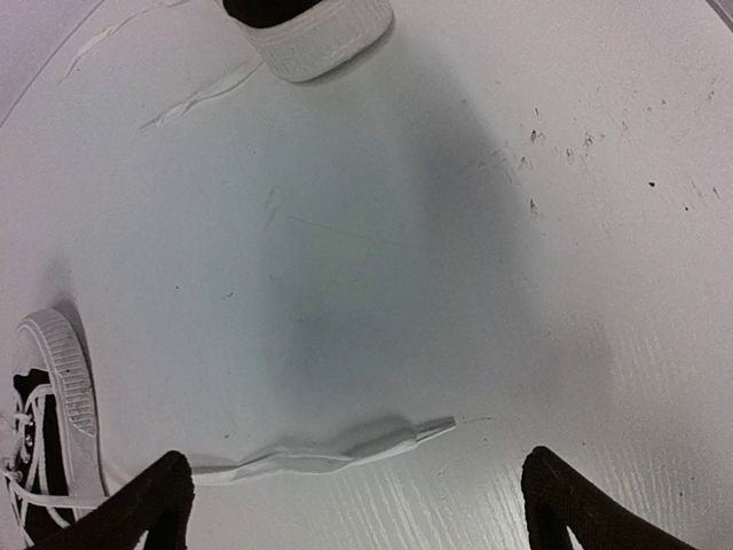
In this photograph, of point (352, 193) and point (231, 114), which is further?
point (231, 114)

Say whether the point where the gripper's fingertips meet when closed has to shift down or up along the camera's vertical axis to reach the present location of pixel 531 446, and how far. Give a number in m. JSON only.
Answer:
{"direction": "down", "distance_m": 0.022}

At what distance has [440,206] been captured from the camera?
0.562ft

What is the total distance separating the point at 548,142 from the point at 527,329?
0.275 feet

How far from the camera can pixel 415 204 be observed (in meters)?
0.175

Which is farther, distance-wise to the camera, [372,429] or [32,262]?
[32,262]

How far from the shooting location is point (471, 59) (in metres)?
0.172

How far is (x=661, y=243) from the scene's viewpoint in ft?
0.448

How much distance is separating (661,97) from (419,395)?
0.608 ft

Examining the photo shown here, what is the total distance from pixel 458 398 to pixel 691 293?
115 millimetres

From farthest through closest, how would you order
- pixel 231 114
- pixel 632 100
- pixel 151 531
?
pixel 231 114 → pixel 632 100 → pixel 151 531

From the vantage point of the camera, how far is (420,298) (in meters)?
0.170

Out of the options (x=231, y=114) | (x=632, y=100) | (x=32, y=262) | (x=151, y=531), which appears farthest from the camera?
(x=32, y=262)

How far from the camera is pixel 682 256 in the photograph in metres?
0.133

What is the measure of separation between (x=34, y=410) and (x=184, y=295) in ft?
0.482

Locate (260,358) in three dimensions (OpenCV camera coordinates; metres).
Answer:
(-0.050, 0.042, 0.194)

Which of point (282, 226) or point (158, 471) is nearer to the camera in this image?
point (158, 471)

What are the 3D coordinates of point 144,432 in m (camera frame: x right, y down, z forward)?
(-0.139, 0.102, 0.218)

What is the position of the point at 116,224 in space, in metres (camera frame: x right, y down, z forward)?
(-0.173, -0.037, 0.244)

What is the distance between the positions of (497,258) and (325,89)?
126 millimetres

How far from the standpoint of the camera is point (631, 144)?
14.4 centimetres

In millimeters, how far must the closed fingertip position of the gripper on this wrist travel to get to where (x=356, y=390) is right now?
82

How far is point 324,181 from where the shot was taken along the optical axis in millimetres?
192

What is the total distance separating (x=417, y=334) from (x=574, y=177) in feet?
0.324

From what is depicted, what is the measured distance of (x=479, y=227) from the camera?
16.5cm

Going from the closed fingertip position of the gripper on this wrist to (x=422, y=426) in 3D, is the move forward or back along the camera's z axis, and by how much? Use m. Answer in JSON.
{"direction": "forward", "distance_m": 0.070}

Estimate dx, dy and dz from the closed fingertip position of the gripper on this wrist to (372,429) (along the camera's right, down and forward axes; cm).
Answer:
(0.4, 1.9, 7.7)
